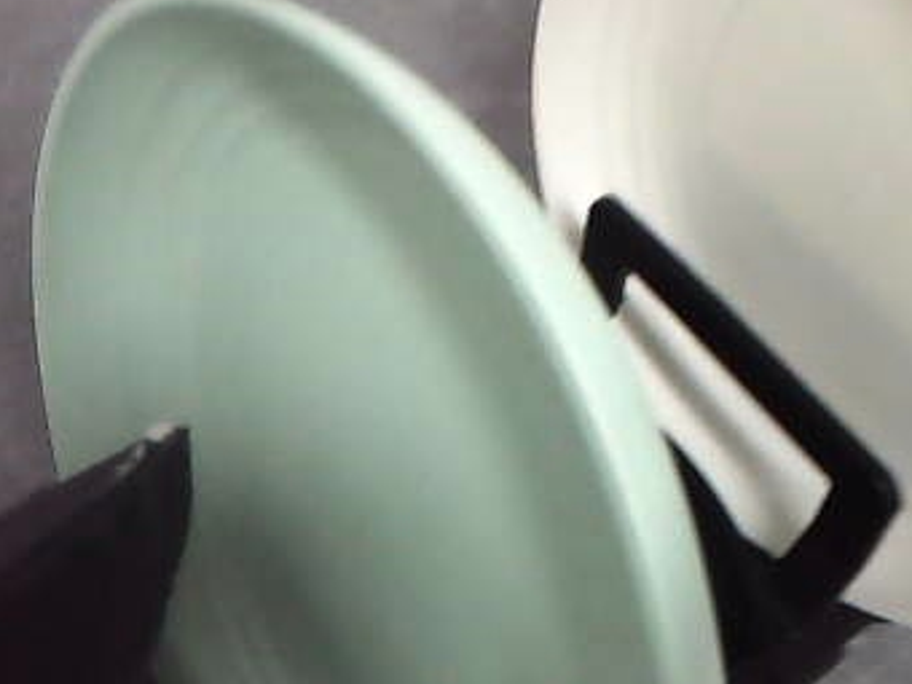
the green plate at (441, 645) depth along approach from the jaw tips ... 6.6 centimeters
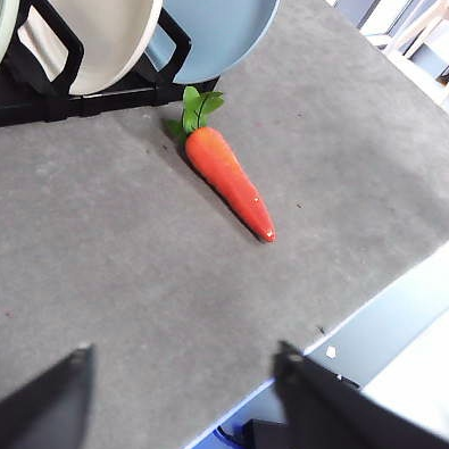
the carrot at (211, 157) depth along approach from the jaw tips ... 41.4 centimeters
